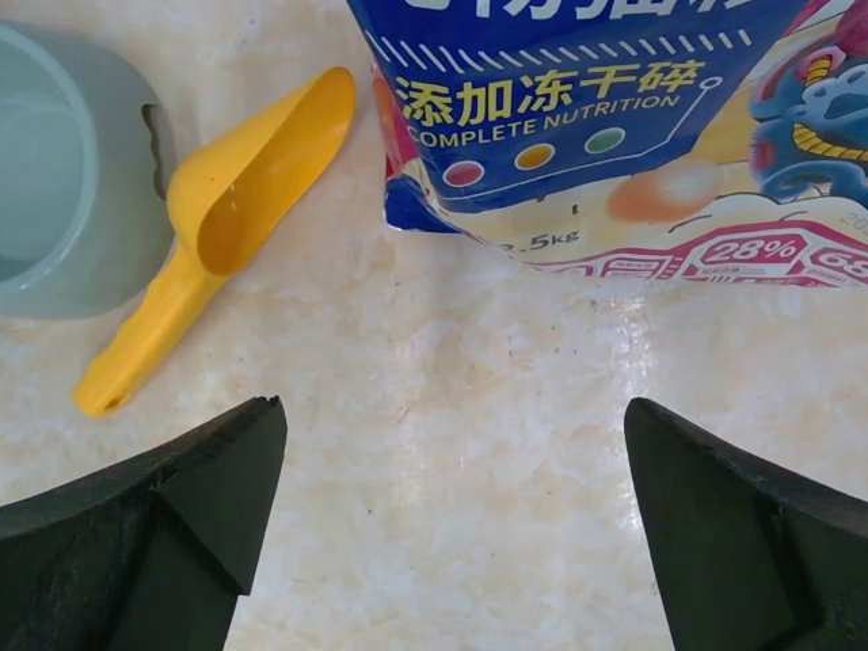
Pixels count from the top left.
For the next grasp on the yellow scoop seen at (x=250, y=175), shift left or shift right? left
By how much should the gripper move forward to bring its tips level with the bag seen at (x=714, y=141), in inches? 2.7
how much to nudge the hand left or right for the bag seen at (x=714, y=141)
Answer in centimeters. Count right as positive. 7.6
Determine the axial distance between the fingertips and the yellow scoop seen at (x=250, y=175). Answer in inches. 6.0
